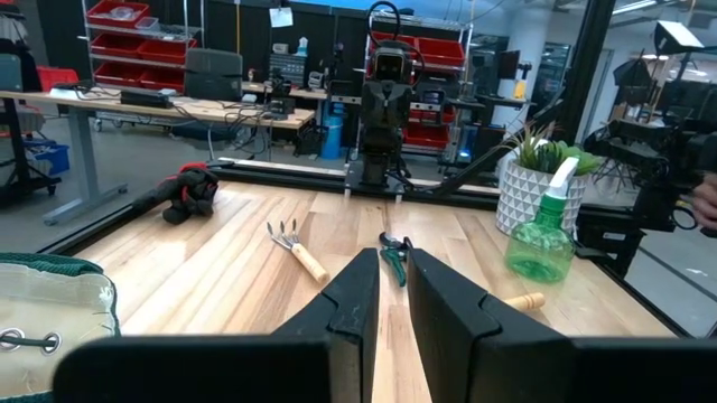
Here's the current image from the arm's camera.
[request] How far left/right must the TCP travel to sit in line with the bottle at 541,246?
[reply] Roughly 23.0cm right.
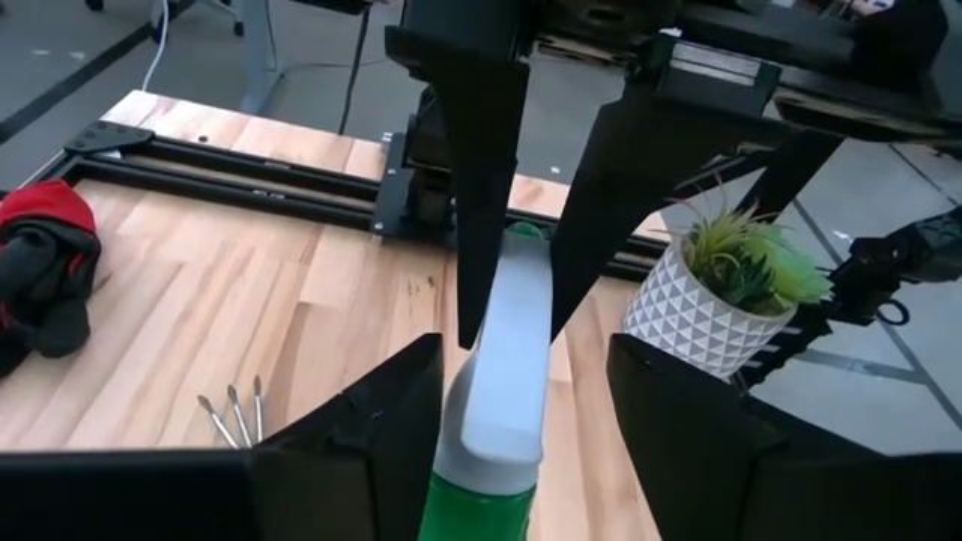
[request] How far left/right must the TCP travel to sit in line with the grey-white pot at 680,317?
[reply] Roughly 17.7cm right.
